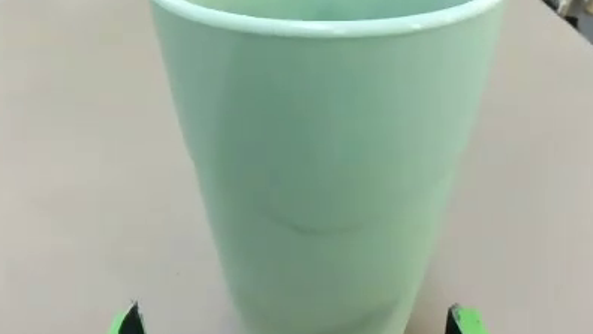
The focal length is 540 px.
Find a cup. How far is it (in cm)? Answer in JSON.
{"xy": [324, 143], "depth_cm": 11.1}
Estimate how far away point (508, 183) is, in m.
0.294
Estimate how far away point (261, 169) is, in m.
0.121
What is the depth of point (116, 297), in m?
0.242
